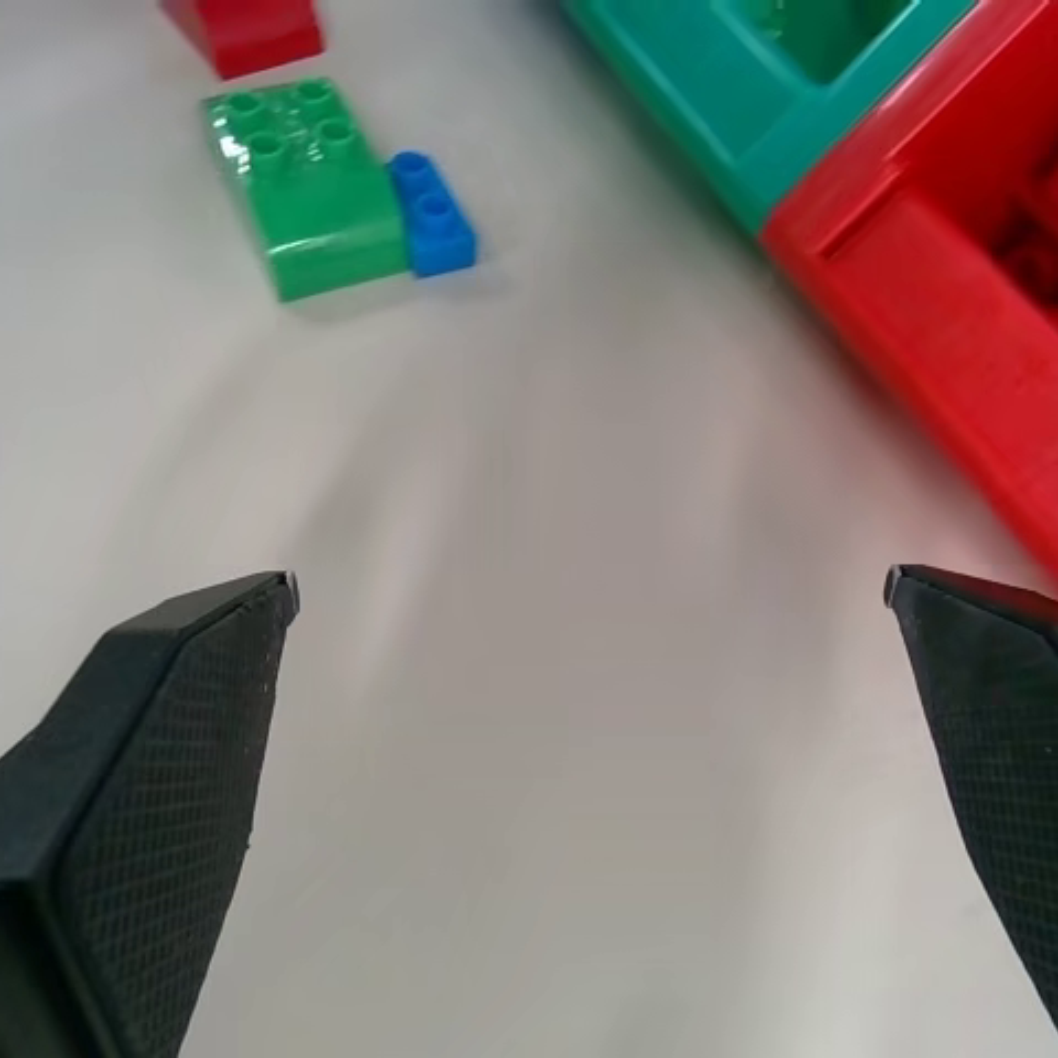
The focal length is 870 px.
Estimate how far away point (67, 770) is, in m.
0.060
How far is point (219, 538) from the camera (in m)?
0.177
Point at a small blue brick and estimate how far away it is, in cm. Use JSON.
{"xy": [439, 230], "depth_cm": 20.3}
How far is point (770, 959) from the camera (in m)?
0.140
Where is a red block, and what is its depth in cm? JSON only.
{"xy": [243, 38], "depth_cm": 22.8}
